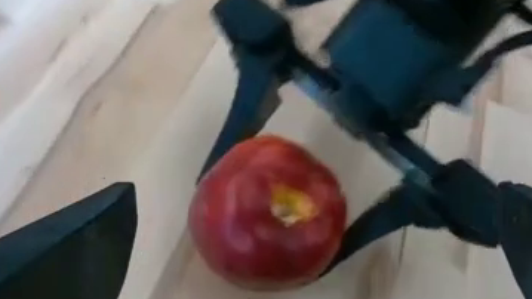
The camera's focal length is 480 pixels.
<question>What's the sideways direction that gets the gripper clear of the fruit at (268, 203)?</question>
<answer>Right</answer>
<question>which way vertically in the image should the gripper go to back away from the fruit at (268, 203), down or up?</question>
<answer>Up</answer>
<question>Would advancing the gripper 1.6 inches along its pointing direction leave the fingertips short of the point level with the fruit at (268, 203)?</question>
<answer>Yes</answer>
